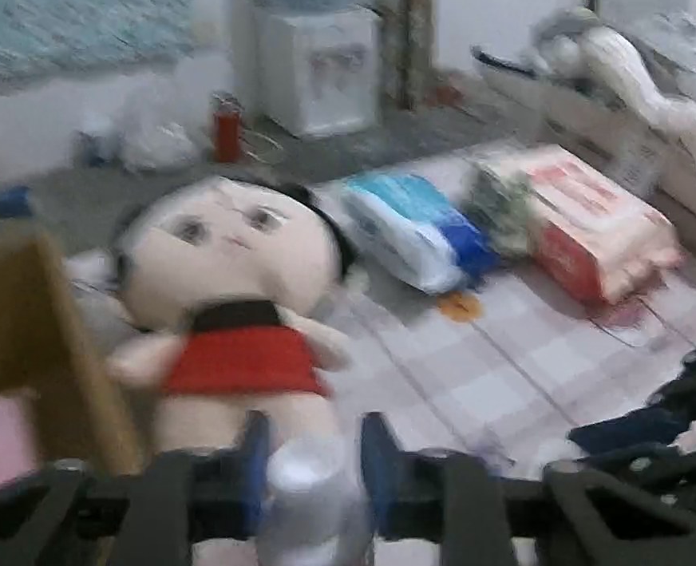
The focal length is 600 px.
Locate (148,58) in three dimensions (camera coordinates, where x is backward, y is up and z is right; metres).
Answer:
(-1.552, 0.653, -0.570)

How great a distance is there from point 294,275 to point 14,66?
58.17 inches

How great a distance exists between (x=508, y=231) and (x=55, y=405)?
383mm

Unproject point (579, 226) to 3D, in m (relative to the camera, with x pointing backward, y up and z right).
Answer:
(-0.460, 0.047, 0.192)

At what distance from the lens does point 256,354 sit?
0.299 m

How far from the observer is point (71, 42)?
1.411m

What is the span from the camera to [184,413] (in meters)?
0.293

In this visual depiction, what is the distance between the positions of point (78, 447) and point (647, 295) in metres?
0.458

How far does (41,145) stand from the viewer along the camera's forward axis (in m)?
1.531

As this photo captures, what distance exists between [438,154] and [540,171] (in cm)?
112.8

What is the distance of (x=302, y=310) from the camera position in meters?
0.342

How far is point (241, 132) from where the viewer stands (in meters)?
1.574

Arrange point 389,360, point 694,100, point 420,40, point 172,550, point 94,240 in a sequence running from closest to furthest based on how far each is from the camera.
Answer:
point 172,550, point 389,360, point 694,100, point 94,240, point 420,40

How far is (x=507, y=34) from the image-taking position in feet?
6.748

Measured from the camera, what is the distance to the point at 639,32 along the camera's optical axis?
652 millimetres

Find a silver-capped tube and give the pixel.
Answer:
(316, 512)

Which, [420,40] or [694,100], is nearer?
[694,100]

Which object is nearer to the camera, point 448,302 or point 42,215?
point 448,302
